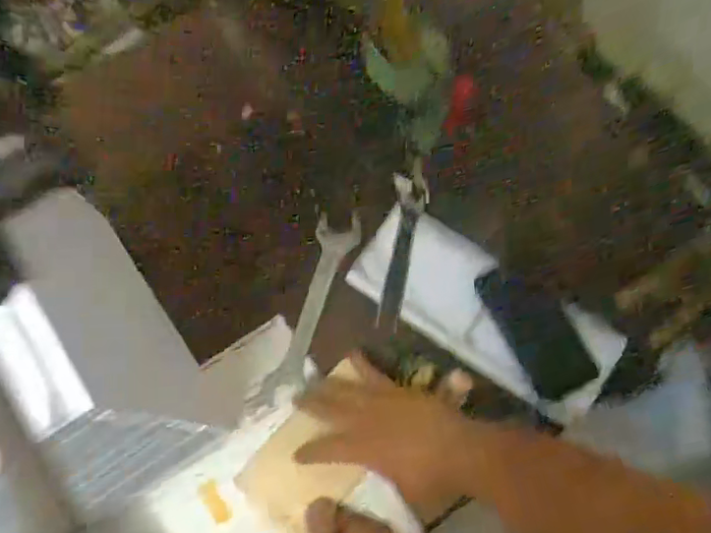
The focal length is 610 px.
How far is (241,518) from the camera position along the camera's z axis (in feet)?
2.101

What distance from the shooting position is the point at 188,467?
2.123 ft

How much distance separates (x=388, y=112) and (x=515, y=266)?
227mm

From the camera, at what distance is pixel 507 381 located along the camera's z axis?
0.682 meters

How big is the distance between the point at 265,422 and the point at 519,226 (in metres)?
0.353

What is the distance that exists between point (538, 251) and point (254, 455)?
1.231 ft

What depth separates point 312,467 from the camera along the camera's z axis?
64.1cm

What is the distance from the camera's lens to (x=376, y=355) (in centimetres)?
69.3

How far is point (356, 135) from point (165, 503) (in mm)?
460

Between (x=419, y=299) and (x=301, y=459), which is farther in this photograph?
(x=419, y=299)

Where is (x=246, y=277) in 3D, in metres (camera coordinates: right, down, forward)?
(-0.127, 0.013, 0.706)

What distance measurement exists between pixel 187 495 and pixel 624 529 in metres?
0.440

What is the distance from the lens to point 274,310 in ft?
2.297

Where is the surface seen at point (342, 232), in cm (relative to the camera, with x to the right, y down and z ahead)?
(-1.5, -4.0, 72.1)

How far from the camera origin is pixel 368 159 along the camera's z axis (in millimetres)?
718

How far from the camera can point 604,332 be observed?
0.642 metres

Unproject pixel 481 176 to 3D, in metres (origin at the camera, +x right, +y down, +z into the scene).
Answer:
(0.139, -0.100, 0.679)

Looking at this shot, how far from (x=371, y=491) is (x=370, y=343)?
15.8 centimetres

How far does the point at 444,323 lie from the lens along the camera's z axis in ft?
2.318
